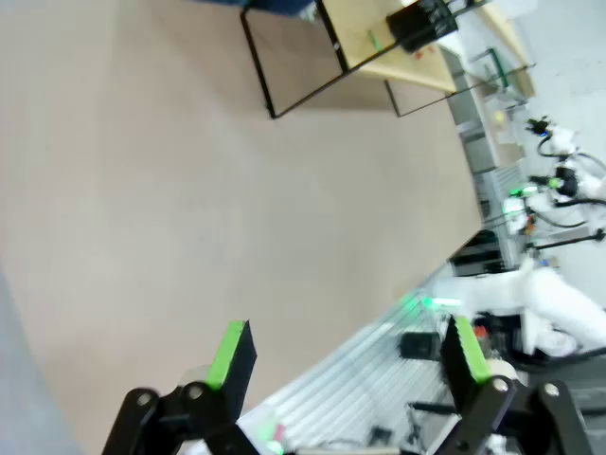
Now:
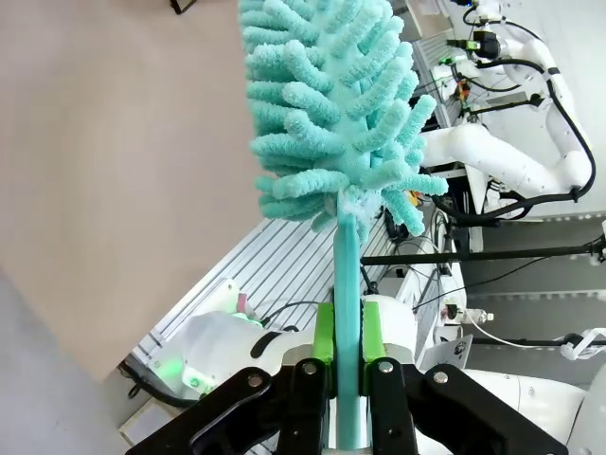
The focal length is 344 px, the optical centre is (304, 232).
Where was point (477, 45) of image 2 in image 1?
[559, 183]
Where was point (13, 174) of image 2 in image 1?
[60, 253]
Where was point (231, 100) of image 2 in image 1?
[313, 226]
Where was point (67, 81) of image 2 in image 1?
[141, 166]
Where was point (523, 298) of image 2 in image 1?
hidden
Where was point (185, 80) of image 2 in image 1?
[268, 194]
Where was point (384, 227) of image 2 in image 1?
[439, 368]
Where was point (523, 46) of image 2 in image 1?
[600, 184]
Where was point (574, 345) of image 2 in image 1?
out of view
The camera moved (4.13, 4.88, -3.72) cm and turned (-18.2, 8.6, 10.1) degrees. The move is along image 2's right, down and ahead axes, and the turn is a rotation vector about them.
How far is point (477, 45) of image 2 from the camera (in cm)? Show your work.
In image 1: (559, 183)
Lens distortion: too large to triangulate
Depth ≈ 83.7 cm
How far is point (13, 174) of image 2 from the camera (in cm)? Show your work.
In image 1: (60, 253)
Lens distortion: too large to triangulate
Depth ≈ 28.7 cm
